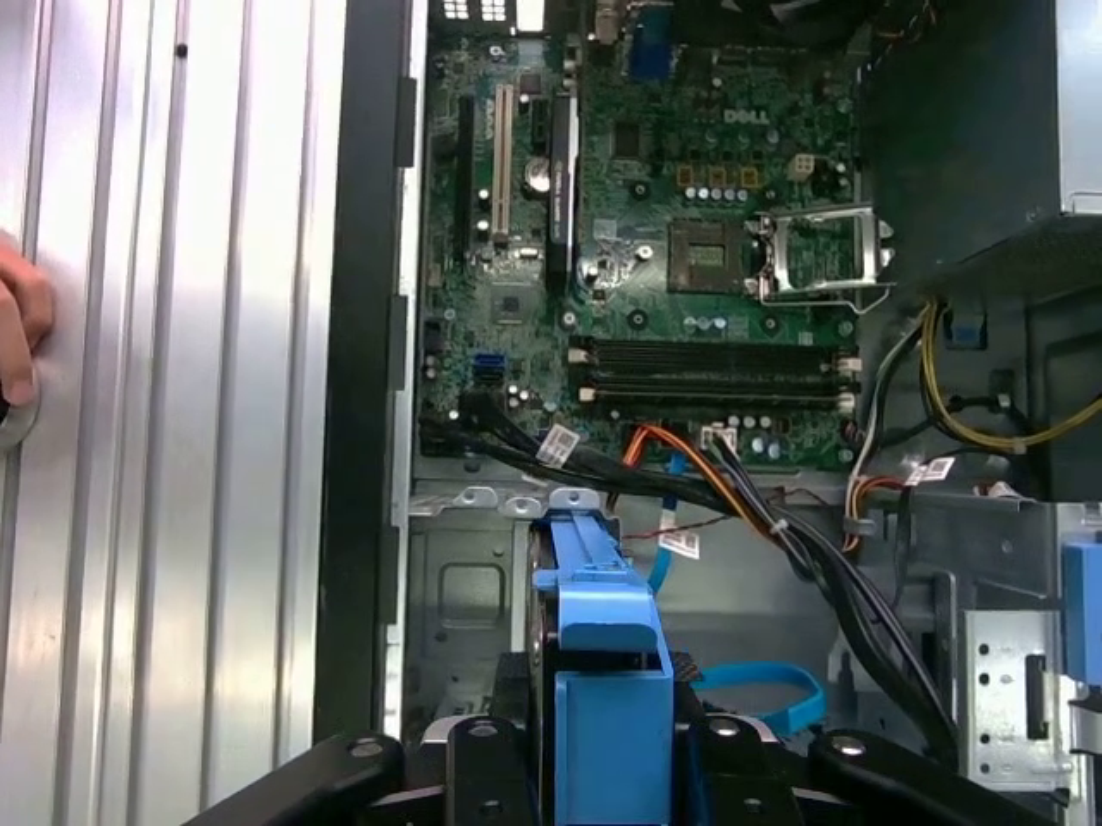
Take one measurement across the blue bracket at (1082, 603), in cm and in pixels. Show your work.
Actual size ≈ 4.6 cm
Opposite edges: (1082, 542), (1082, 680)
Size in the image = 680 - 542 = 138 px
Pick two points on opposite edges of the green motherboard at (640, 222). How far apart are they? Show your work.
Actual size ≈ 19.9 cm
Opposite edges: (635, 420), (645, 79)
Size in the image = sqrt((645 - 635)^2 + (420 - 79)^2) = 341 px
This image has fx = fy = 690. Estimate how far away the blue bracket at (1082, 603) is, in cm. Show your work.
Depth = focal length * actual size / size in the image = 690 * 4.6 / 138 = 23.0 cm
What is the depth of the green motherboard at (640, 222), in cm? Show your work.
Depth = focal length * actual size / size in the image = 690 * 19.9 / 341 = 40.3 cm
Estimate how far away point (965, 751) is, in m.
0.231
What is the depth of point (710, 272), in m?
0.384
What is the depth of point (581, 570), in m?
0.144
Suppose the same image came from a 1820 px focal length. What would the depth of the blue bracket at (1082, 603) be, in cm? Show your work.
Depth = focal length * actual size / size in the image = 1820 * 4.6 / 138 = 60.7 cm
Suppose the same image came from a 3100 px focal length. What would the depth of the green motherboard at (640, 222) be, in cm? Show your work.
Depth = focal length * actual size / size in the image = 3100 * 19.9 / 341 = 180.9 cm
